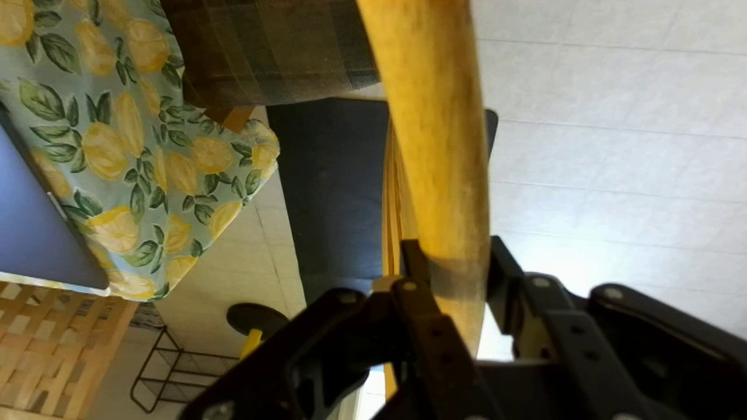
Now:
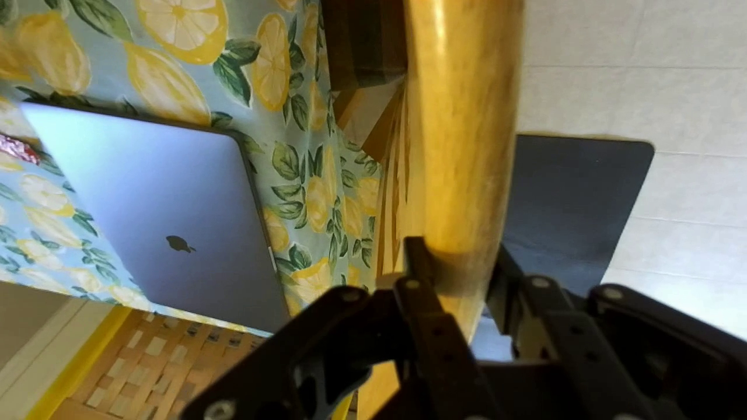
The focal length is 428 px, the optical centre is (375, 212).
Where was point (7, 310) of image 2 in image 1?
out of view
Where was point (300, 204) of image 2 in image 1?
[71, 147]
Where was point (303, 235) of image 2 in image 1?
[85, 181]
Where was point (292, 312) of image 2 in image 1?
[101, 264]
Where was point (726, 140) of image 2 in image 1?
[554, 109]
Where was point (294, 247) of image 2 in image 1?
[77, 193]
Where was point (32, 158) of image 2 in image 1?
out of view
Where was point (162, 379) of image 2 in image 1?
out of view
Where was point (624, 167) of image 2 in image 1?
hidden
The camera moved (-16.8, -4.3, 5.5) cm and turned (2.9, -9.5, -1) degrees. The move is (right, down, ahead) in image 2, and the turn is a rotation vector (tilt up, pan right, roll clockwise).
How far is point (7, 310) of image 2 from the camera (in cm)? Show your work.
Match in image 1: out of view, so can't triangulate
Depth: about 213.9 cm
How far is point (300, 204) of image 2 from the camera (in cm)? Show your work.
Match in image 1: (71, 147)
Lens distortion: small
Without the rotation = (71, 147) rotated by (-2.9, 9.5, 1) degrees = (170, 170)
Parallax in x = 170 - 300 = -130 px
Pixels from centre = 170 - 375 = -205 px
Depth = (focal length * move right - pixels from centre * move ahead) / parallax = (428 * (-16.8) - (-205) * 5.5) / (-130) = (-7190.4 - (-1127.5)) / (-130) = -6062.9 / (-130) = 46.6 cm
